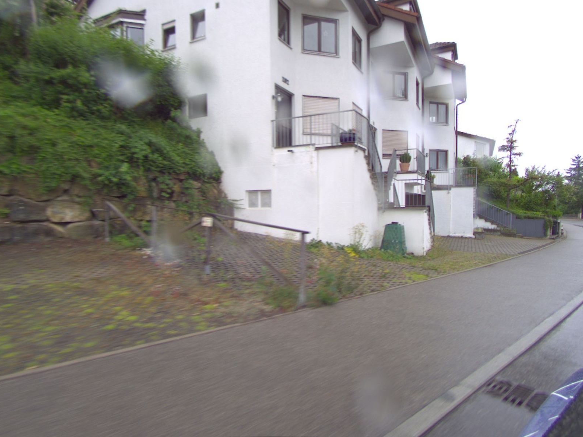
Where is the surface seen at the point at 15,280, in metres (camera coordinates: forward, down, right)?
(5.17, 0.89, -4.09)

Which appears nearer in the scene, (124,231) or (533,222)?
(124,231)

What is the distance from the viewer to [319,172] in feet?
35.1

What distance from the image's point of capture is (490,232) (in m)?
22.4

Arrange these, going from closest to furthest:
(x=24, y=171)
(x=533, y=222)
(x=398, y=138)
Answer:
(x=24, y=171)
(x=398, y=138)
(x=533, y=222)

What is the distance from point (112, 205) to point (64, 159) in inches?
58.9

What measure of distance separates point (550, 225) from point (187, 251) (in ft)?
74.3

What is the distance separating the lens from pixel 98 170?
8545 mm

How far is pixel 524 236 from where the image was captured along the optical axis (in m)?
21.9

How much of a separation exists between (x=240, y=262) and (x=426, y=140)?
17.8 meters

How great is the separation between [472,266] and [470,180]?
11.6m

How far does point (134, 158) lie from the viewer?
9.54 m

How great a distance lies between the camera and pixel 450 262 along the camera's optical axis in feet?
34.9

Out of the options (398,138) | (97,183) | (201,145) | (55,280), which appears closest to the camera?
(55,280)

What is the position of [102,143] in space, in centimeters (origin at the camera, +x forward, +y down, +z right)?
(888, -181, -477)

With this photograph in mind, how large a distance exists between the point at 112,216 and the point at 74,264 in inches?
115

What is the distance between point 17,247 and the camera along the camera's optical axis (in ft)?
23.9

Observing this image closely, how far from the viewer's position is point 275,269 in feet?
24.0

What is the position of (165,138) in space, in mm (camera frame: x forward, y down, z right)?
(11229, -2450, -4003)

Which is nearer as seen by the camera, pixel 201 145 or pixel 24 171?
pixel 24 171

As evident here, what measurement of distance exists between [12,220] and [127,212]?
2.45 m

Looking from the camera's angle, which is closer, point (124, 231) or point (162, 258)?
point (162, 258)

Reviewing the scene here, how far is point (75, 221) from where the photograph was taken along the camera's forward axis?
839 cm
